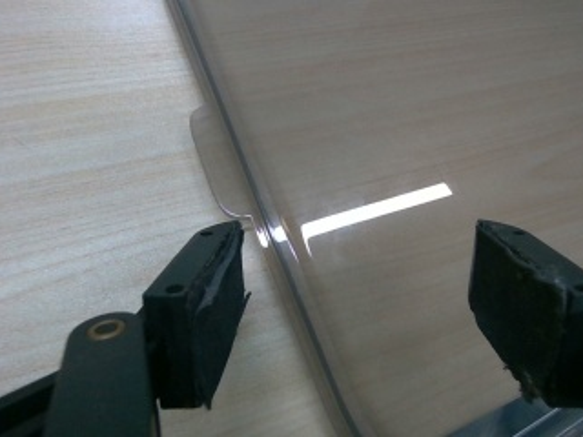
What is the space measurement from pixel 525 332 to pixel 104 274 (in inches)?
5.65

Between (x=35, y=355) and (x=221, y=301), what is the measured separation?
0.340ft

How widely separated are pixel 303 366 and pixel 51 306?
0.096 meters

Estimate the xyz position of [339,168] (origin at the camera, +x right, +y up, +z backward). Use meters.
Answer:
(0.024, 0.024, -0.191)

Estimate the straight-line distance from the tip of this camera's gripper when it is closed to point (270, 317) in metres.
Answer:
0.068

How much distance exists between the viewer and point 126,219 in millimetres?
166

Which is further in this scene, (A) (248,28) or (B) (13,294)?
(A) (248,28)

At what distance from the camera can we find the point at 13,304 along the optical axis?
0.150 m

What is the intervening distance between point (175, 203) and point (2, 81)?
0.091m

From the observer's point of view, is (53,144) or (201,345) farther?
(53,144)

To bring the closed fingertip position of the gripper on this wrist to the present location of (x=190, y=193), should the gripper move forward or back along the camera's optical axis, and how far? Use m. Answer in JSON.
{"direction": "forward", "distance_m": 0.062}

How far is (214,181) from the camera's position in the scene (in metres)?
0.178

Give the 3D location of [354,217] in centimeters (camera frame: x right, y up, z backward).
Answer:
(3.0, 0.0, -18.3)

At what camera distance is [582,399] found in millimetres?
65

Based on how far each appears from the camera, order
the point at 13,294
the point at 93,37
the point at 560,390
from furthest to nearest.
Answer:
the point at 93,37, the point at 13,294, the point at 560,390

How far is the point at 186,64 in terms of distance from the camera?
0.195m

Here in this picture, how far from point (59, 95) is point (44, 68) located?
0.015 meters

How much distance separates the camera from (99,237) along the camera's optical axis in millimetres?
162

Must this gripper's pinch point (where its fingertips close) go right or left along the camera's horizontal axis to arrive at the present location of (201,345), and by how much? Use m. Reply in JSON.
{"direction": "left", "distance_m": 0.035}

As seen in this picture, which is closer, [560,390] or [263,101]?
[560,390]

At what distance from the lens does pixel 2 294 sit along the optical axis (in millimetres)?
151

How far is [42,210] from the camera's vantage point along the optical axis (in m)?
0.163

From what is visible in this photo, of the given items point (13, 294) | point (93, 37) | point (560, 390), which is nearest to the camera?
point (560, 390)

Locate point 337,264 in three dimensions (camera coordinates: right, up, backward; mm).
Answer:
(21, -21, -176)

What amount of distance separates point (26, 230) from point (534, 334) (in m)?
0.172

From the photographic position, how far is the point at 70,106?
0.587 ft

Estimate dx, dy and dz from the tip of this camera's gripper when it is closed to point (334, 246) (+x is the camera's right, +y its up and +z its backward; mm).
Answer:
(0, -5, -66)
